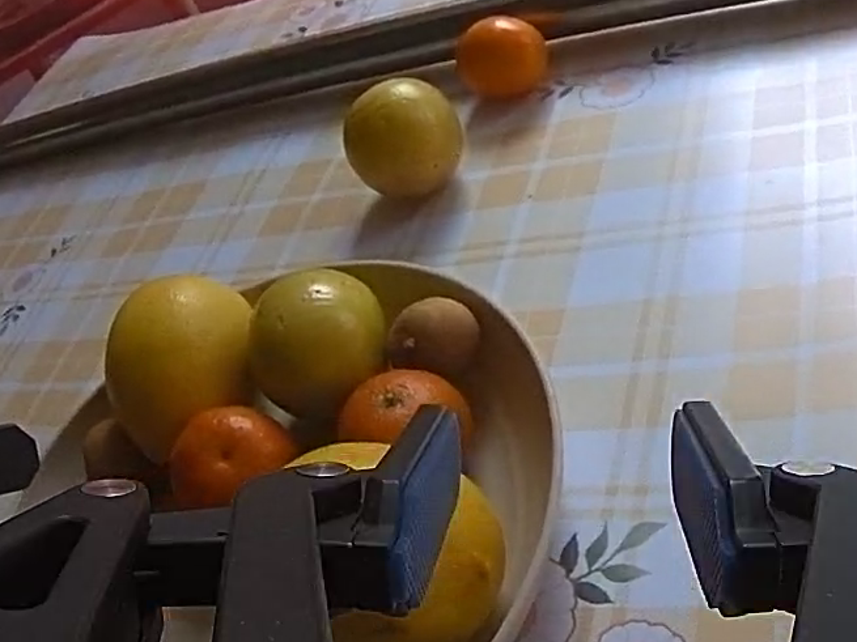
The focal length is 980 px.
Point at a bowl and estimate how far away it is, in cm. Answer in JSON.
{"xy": [516, 454], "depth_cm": 25.9}
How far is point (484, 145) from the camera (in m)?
0.401
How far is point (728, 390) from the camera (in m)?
0.265
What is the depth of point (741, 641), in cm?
20.7
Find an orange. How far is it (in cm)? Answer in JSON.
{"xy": [501, 58], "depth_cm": 40.5}
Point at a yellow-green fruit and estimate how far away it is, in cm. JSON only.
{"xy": [182, 335], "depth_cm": 28.4}
